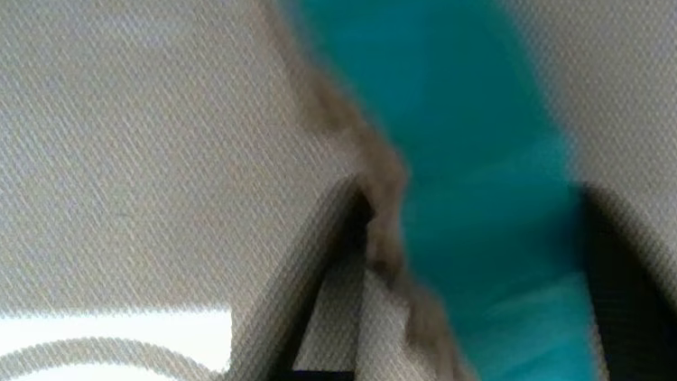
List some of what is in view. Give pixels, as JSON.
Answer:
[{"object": "crumpled teal-blue wrapper", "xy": [468, 190]}]

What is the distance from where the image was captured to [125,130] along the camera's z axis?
0.150m

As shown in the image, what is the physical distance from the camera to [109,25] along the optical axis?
0.151 metres

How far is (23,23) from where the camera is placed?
15.2 centimetres

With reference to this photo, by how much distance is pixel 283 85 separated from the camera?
14.8 cm

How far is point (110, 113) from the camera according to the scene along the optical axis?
5.93 inches

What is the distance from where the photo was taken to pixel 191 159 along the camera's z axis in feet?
0.489

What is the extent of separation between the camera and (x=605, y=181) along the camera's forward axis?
0.142m

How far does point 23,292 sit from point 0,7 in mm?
68

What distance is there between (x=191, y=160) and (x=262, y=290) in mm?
36

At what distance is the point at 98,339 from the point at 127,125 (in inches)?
2.06

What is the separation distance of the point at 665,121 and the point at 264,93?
0.101 meters

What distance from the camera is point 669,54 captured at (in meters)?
0.141

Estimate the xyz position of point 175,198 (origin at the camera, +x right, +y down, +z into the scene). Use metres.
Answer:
(-0.039, 0.002, 0.149)

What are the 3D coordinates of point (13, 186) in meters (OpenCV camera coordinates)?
(-0.076, -0.001, 0.152)
